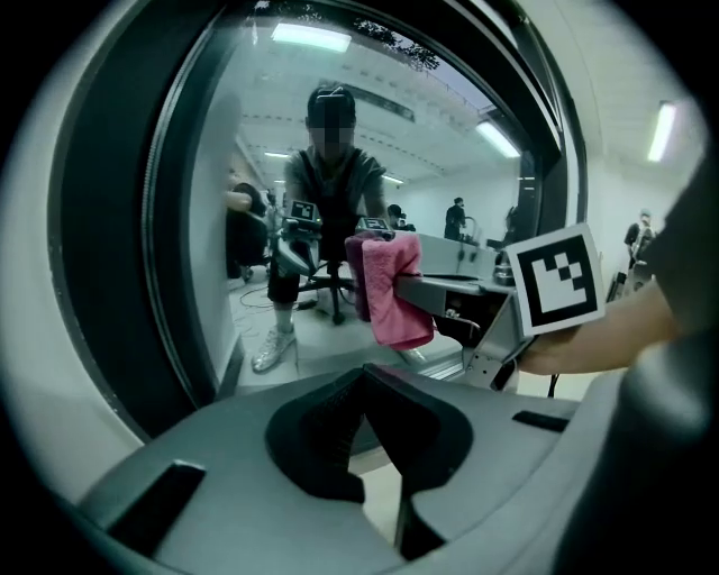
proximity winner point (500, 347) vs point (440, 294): Point (500, 347).
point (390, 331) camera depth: 0.19 m.
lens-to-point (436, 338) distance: 0.87 m.
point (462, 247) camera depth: 1.30 m.
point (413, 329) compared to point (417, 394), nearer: Point (417, 394).
